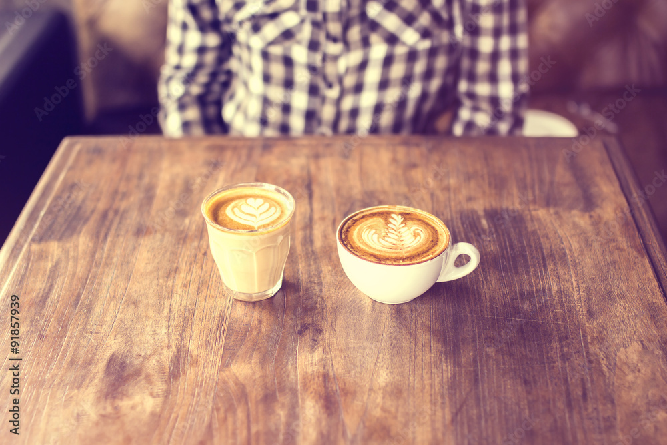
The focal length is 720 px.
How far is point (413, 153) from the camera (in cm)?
88.1
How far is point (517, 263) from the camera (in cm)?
69.7
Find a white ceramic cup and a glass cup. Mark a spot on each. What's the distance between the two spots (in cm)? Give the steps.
White ceramic cup: pixel (404, 273), depth ≈ 60.8 cm
Glass cup: pixel (251, 237), depth ≈ 61.8 cm
Gap in the image plane ≈ 13.4 cm
Depth gap = 61.8 - 60.8 = 1.0 cm
Distance = sqrt(gap in the image plane^2 + depth gap^2) = sqrt(13.4^2 + 1.0^2) = 13.4 cm
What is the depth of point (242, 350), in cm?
60.8
